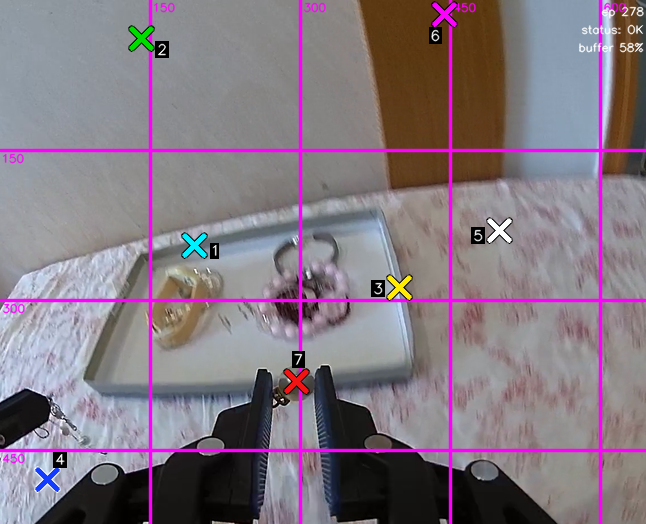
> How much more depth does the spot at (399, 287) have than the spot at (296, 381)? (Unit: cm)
roughly 16.4 cm
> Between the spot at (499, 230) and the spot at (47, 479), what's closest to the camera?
the spot at (47, 479)
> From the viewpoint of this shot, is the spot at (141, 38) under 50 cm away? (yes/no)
yes
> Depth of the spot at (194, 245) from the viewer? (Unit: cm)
roughly 39.2 cm
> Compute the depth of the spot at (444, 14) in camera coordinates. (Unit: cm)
roughly 29.1 cm
